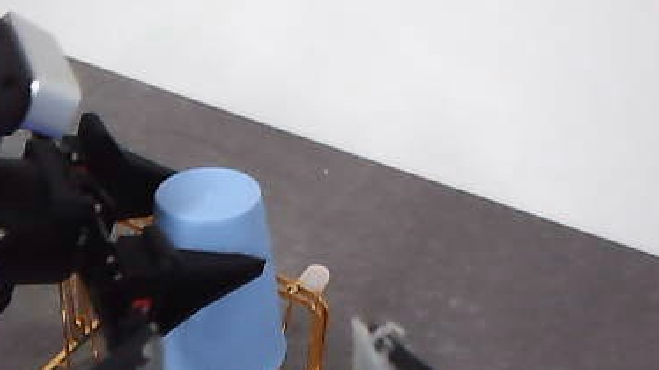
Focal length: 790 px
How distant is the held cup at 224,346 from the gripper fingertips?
About 300 mm straight-line.
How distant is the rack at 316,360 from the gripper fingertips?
About 426 mm straight-line.
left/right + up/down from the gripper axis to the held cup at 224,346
Move 25 mm left and 159 mm down.
